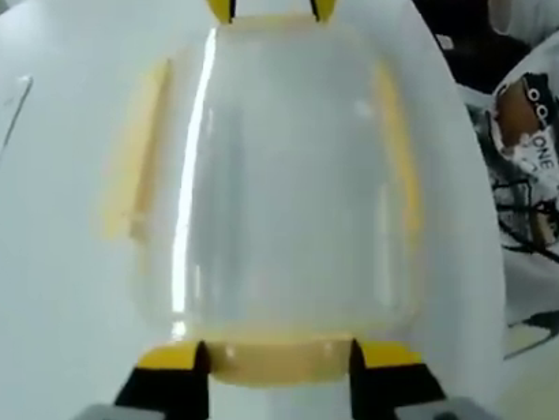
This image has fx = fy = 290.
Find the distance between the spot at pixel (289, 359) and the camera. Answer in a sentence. From where the picture was taken, the spot at pixel (289, 359) is about 10.8 centimeters away.
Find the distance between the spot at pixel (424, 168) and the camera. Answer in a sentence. From where the picture was taken, the spot at pixel (424, 168) is about 22.8 centimeters away.
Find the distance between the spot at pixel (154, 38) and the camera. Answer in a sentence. From where the picture was taken, the spot at pixel (154, 38) is about 28.1 centimeters away.
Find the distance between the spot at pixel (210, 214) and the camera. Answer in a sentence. From where the picture was taken, the spot at pixel (210, 214) is about 21.4 centimeters away.
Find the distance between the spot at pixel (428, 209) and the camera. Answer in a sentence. From where the picture was taken, the spot at pixel (428, 209) is about 21.7 centimeters away.
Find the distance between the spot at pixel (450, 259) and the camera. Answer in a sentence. From where the picture was taken, the spot at pixel (450, 259) is about 20.4 centimeters away.
